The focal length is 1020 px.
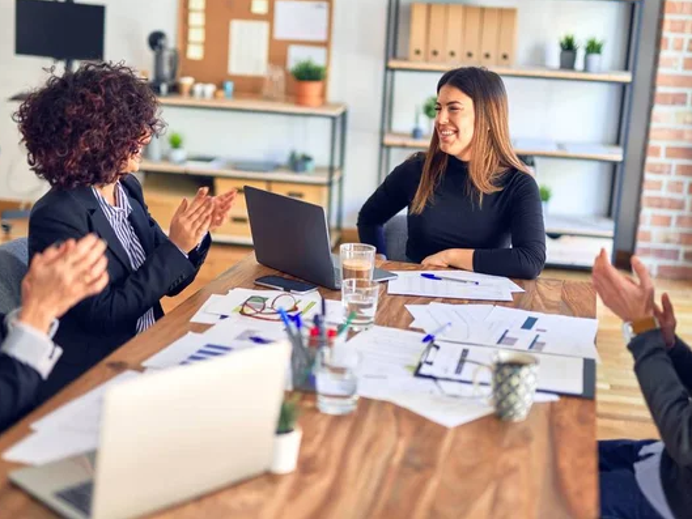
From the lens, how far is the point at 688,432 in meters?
1.62

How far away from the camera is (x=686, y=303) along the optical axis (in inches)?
193

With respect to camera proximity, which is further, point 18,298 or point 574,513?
point 18,298

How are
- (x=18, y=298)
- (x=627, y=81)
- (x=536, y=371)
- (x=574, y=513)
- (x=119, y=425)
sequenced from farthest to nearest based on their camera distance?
(x=627, y=81)
(x=18, y=298)
(x=536, y=371)
(x=574, y=513)
(x=119, y=425)

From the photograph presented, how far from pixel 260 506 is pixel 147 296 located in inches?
40.6

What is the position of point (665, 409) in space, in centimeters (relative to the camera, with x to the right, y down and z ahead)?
(52, 25, 168)

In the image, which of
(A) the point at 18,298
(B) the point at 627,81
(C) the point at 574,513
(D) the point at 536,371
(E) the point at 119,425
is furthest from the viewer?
(B) the point at 627,81

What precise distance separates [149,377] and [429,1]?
4623 millimetres

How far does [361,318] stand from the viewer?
2.10 metres

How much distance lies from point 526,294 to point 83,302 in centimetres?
103

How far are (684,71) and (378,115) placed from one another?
63.4 inches

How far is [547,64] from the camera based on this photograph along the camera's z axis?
5.46m

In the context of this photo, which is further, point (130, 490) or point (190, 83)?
point (190, 83)

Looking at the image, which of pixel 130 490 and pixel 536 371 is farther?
pixel 536 371

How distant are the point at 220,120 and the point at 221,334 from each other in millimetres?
3948

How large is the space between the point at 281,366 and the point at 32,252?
1126 mm

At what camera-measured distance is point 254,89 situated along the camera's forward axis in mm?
5696

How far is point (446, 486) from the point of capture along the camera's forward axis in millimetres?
1399

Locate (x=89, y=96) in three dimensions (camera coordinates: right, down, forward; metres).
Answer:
(-0.57, -0.36, 2.26)

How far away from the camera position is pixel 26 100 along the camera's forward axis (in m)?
2.30

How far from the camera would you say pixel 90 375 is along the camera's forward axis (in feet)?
5.68

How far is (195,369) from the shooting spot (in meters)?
1.20

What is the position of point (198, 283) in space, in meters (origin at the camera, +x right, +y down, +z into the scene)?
(-0.70, 0.11, 4.84)
